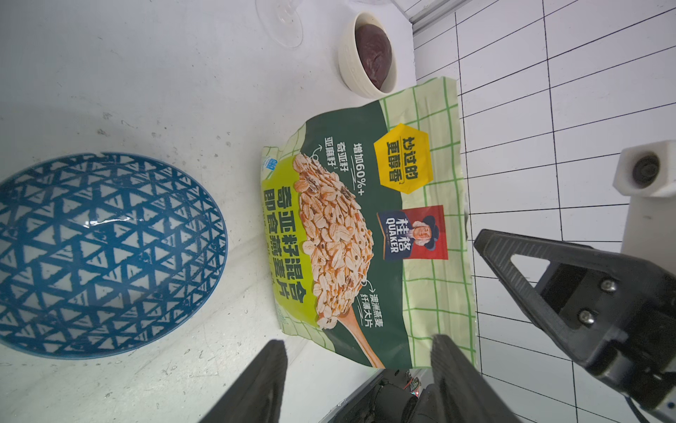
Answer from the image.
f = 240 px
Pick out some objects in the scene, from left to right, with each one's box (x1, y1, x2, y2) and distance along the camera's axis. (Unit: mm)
1. blue patterned plate: [0, 153, 227, 358]; 175 mm
2. clear wine glass: [256, 0, 303, 49]; 309 mm
3. green oatmeal bag: [261, 78, 476, 368]; 194 mm
4. white bowl: [338, 12, 397, 99]; 344 mm

